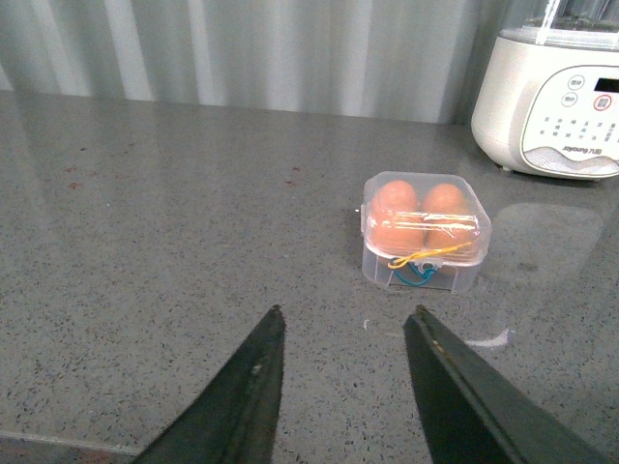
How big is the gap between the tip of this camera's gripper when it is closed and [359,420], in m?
0.145

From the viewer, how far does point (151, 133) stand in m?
0.614

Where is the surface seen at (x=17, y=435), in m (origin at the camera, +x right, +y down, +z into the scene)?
(-0.155, 0.106, 0.205)

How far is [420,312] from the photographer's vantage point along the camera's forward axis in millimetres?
93

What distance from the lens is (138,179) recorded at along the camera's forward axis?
1.540 ft

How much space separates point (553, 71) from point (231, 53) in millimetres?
533

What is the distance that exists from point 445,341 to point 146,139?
0.605 metres

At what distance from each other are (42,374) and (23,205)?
249mm

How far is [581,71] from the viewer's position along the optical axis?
43.6 cm

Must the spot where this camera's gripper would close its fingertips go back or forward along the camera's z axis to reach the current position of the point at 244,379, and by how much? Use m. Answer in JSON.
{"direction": "back", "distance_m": 0.030}

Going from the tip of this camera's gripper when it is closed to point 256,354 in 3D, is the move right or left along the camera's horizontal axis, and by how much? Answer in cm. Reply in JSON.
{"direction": "left", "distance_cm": 1.9}

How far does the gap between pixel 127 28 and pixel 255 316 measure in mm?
690

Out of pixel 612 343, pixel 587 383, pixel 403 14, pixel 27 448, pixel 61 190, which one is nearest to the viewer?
pixel 27 448

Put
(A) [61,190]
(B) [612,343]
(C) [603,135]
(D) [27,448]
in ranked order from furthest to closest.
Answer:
(C) [603,135] > (A) [61,190] > (B) [612,343] > (D) [27,448]

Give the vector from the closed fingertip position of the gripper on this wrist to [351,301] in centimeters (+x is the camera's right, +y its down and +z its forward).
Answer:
(2.5, 2.8, 20.2)

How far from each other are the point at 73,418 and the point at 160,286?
11.3cm

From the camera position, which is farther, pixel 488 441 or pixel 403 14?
pixel 403 14

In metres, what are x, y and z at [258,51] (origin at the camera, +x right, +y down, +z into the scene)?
(-0.092, -0.347, 0.716)

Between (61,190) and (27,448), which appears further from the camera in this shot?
(61,190)

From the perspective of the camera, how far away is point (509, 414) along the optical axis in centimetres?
6.3

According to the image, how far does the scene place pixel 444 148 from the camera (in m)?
0.626

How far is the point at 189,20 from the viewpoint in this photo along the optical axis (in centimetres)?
69.8

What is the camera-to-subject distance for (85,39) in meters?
0.731

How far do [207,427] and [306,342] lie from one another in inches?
8.26

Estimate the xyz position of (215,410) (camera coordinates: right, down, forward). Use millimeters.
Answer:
(-16, 29, 64)

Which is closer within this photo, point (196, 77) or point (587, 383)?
point (587, 383)

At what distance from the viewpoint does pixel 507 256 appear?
0.367 metres
